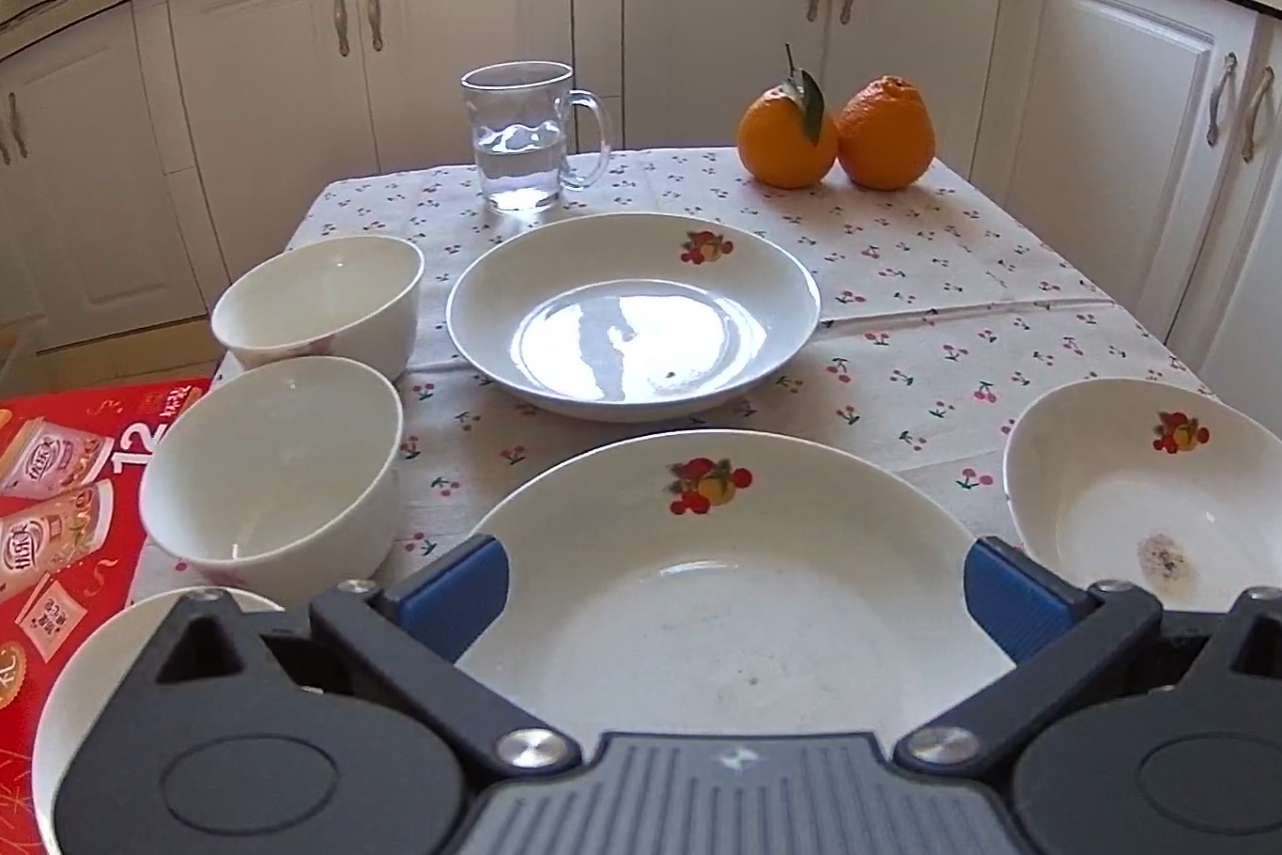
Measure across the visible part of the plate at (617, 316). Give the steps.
True size ~ 17.6 cm
Edge pixels: (447, 317), (818, 317)
Apparent size = 818 - 447 = 371 px
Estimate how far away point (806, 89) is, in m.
0.478
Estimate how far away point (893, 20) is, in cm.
118.0
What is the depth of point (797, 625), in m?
0.220
